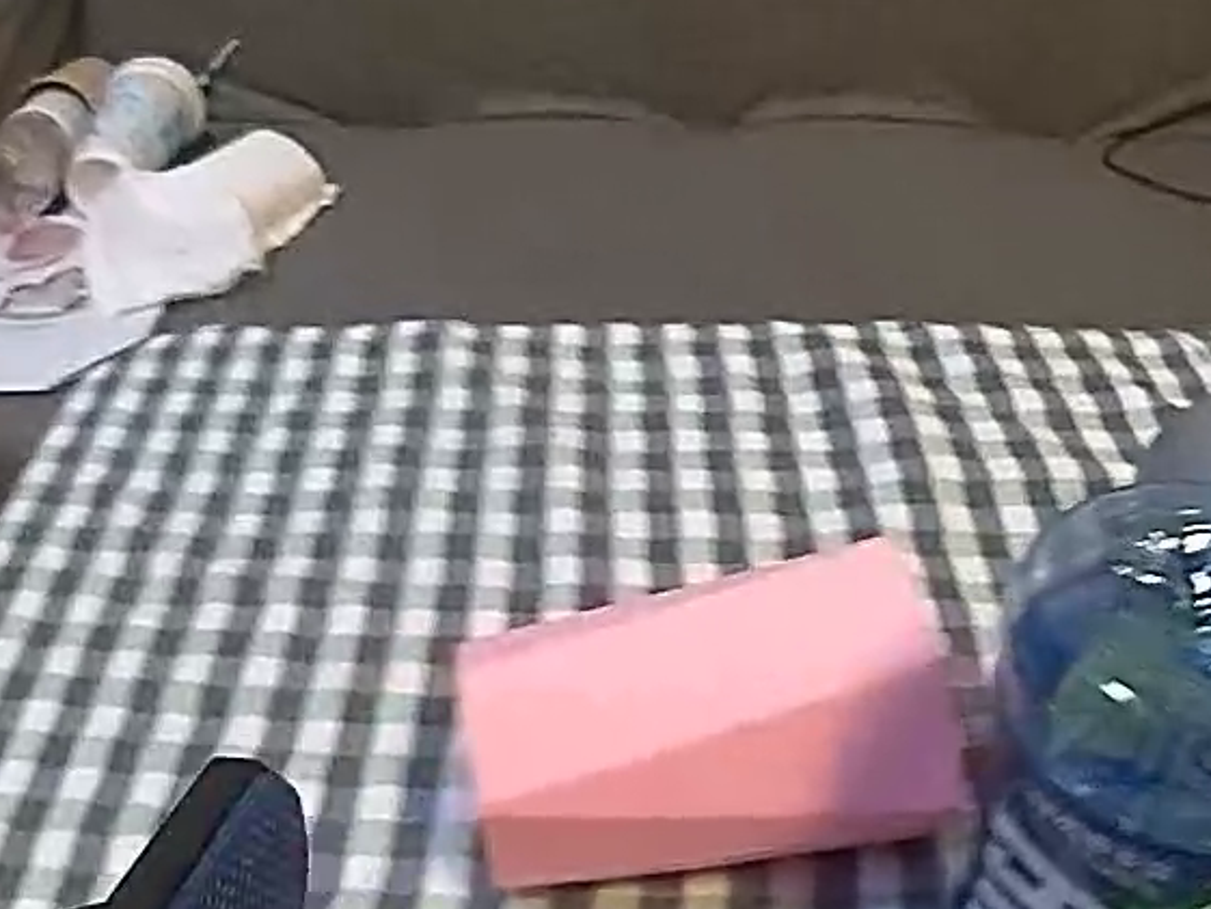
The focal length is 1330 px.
the pink block - width (cm) = 5.6
the pink block length estimate (cm) = 9.4
est. distance the pink block at pixel (769, 709) to the blue bottle at pixel (1188, 650) (cm) = 8.8
